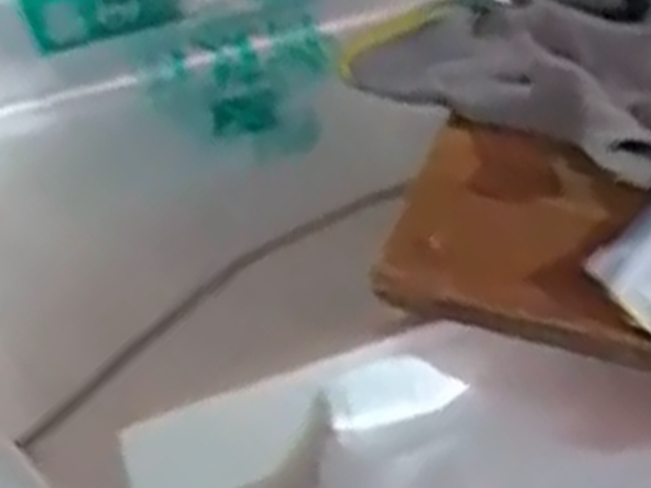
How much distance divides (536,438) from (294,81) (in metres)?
0.58

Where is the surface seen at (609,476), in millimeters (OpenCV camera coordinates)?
(100, 82, 485)

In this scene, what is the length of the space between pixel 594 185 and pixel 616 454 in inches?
4.06

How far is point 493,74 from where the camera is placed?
0.51m

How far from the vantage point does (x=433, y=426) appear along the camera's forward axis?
515 mm

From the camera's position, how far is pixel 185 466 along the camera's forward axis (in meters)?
0.52

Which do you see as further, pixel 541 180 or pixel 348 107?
pixel 348 107

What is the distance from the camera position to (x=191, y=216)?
3.259 feet

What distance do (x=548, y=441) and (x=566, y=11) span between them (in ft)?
0.56

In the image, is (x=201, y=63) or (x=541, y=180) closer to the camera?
(x=541, y=180)

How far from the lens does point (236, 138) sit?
97.6cm

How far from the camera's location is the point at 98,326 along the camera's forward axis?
3.286 feet

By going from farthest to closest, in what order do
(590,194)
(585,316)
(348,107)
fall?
(348,107) → (590,194) → (585,316)

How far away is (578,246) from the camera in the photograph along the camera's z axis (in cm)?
48.9

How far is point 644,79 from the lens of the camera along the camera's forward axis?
0.53 meters

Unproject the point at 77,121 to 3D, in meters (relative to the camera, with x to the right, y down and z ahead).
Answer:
(-0.181, -0.090, 1.014)

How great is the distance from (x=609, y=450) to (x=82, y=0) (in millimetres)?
566

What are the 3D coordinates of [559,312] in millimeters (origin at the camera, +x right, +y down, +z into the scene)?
(80, 24, 472)

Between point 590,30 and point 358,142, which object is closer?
point 590,30

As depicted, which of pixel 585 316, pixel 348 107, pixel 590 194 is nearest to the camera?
pixel 585 316

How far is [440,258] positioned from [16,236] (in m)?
0.60

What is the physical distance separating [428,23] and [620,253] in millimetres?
148

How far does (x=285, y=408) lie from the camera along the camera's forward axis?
0.53m
